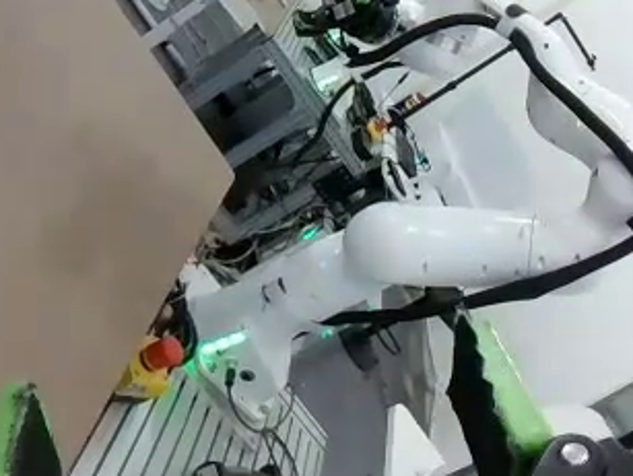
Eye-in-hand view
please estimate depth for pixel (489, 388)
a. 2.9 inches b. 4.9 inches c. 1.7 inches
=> b
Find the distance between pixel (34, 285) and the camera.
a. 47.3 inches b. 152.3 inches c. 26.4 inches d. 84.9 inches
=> c
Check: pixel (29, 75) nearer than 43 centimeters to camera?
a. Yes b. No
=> b
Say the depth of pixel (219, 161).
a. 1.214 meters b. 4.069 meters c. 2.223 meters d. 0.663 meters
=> a
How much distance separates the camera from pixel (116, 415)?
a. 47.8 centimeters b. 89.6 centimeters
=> b
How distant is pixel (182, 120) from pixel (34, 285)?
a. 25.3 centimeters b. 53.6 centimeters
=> b
